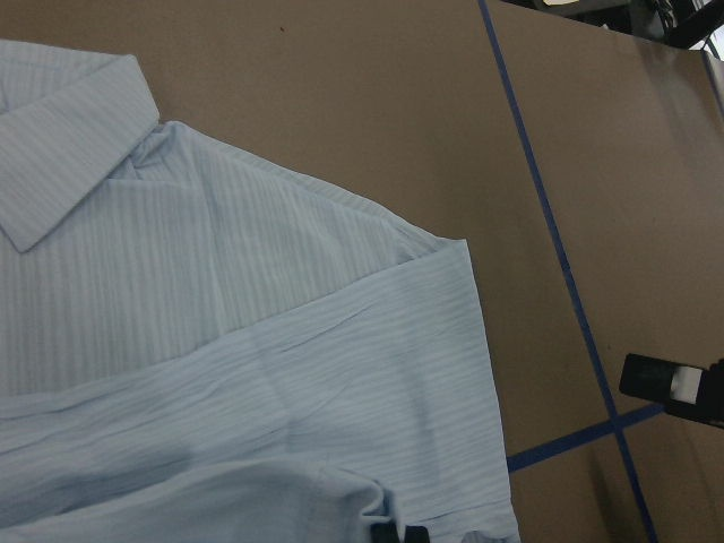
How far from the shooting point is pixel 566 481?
36.2 cm

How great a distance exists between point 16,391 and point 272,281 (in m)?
0.13

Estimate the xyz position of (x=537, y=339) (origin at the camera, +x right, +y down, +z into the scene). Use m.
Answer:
(0.131, 0.049, 0.393)

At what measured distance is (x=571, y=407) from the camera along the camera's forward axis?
0.39 m

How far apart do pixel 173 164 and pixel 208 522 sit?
187mm

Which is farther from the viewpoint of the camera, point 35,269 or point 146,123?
point 146,123

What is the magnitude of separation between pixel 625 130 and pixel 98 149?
506mm

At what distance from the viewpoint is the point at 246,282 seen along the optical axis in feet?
0.97

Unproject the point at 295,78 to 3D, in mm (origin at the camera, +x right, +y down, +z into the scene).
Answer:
(-46, -135, 362)

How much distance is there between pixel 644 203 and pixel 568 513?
0.32 meters

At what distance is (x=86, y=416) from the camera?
234 millimetres

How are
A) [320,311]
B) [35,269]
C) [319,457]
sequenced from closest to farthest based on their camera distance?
[35,269], [319,457], [320,311]

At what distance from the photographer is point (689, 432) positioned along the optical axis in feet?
1.46

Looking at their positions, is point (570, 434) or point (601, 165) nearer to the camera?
point (570, 434)

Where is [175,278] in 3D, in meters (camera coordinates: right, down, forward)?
(-0.098, 0.002, 0.277)

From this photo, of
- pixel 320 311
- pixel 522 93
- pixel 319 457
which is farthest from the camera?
pixel 522 93

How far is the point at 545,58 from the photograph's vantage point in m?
0.52

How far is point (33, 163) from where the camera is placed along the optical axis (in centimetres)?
26.0

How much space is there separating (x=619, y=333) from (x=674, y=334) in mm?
80

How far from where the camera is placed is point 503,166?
0.44 meters

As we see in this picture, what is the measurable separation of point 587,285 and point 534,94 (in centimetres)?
18.9

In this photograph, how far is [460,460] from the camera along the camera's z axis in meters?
0.31
